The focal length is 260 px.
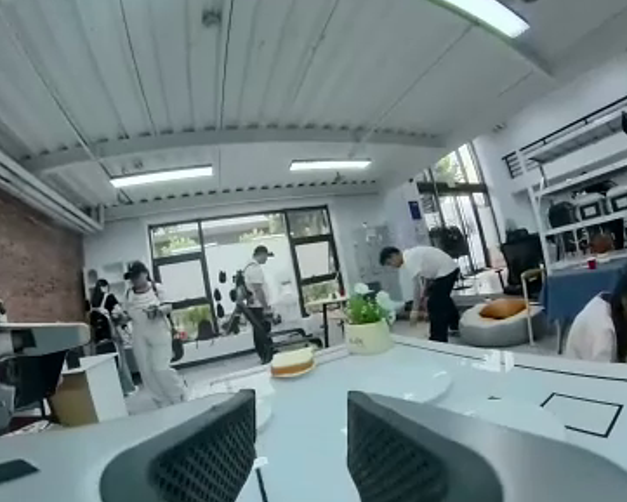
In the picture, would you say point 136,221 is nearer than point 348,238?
Yes

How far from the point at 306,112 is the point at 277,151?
0.90 meters

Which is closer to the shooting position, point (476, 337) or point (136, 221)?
point (476, 337)

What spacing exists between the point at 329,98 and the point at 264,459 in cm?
304.8

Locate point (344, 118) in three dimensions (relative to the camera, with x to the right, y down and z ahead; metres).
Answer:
(0.397, -1.634, 3.068)

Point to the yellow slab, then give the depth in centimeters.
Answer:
[294,360], 58.1 centimeters

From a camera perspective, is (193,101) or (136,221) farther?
(136,221)

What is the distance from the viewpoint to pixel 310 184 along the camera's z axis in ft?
16.06

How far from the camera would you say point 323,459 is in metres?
0.26

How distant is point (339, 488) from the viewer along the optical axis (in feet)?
0.66

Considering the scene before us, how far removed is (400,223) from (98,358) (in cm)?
523.4

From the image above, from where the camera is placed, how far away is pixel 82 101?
1.66m

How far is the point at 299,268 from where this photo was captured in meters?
4.57

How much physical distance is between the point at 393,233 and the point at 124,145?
4.65 meters

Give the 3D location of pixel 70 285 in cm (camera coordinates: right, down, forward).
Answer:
(-350.6, 46.0, 288.1)

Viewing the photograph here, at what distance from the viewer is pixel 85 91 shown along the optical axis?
5.175ft

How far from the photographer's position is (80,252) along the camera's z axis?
3344 mm

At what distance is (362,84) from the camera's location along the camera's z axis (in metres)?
2.48
